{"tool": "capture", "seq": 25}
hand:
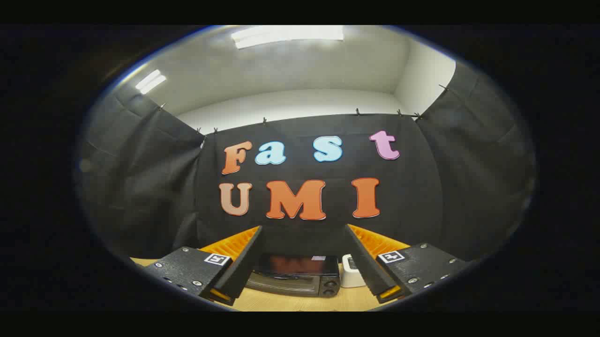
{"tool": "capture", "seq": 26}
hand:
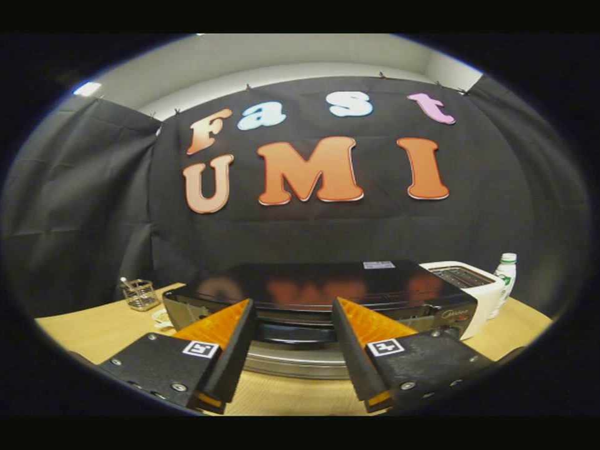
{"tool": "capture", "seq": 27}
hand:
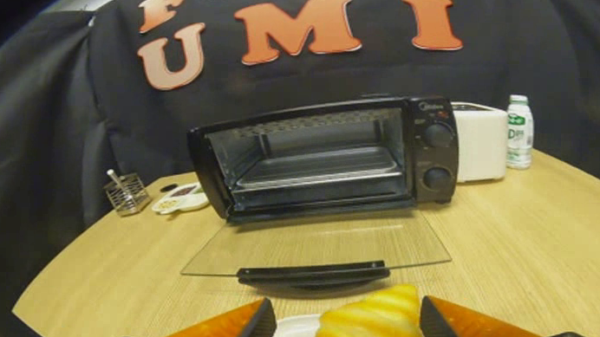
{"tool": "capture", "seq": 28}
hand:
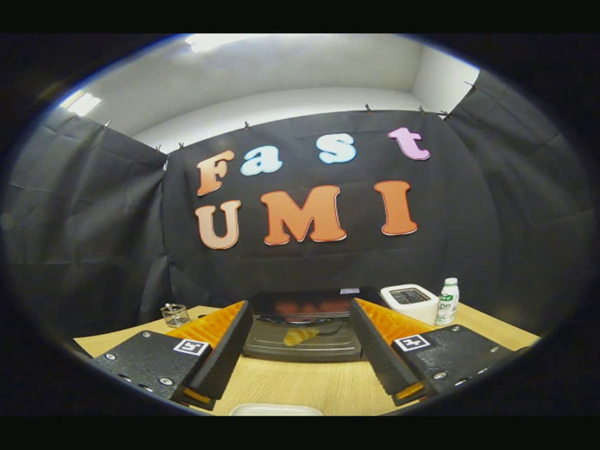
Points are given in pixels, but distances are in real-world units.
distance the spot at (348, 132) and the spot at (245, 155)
76.0 centimeters

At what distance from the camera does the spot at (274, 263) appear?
93.2 centimeters

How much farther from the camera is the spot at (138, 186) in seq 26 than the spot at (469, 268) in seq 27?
40.5 centimeters

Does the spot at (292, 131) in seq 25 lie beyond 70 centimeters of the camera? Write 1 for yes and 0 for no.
1

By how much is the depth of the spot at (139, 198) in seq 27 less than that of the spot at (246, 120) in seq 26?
18.3 centimeters

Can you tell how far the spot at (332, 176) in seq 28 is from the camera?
92.3 centimeters

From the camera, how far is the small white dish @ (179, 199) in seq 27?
55.2 centimeters

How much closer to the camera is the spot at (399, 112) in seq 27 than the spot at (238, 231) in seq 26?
47.9 centimeters

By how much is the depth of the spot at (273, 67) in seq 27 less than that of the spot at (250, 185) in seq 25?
22.4 centimeters

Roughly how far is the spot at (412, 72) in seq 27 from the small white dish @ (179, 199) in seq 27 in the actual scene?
99.3 centimeters

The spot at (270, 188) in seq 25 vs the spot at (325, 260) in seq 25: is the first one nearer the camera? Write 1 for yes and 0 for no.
0

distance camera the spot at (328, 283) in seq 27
22.6 centimeters

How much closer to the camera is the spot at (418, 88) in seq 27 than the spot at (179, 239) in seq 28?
12.2 centimeters

